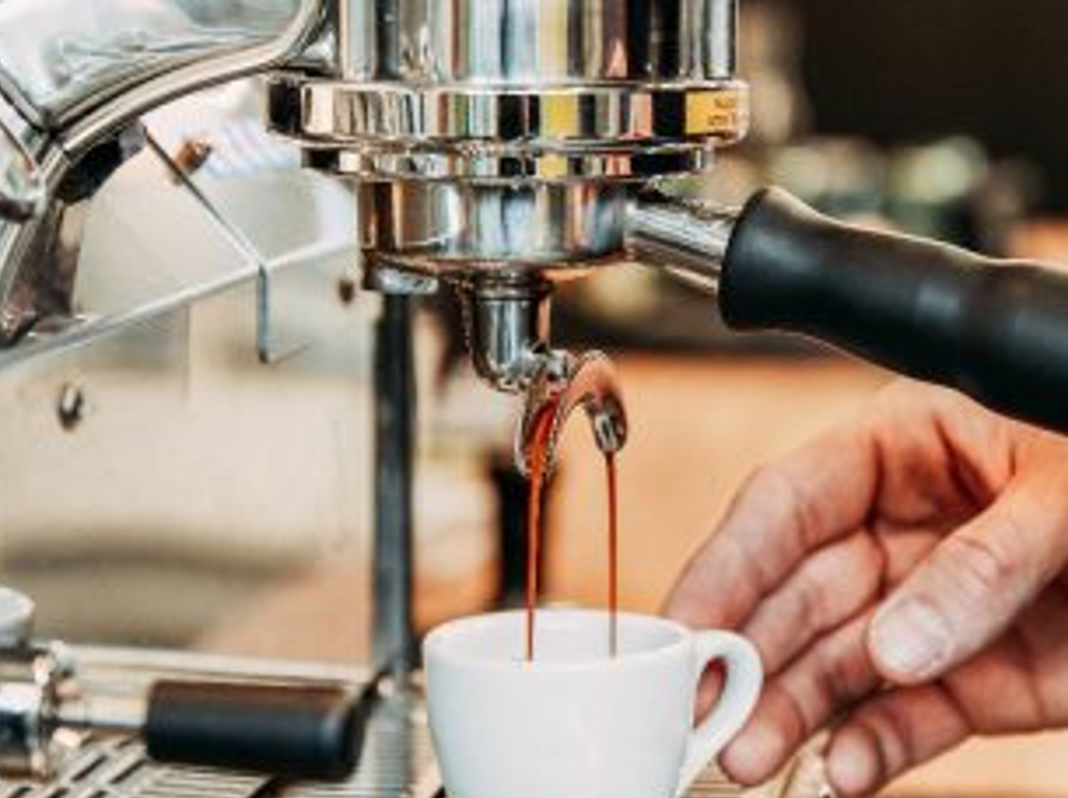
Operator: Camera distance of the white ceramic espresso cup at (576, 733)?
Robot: 64.5 centimeters.
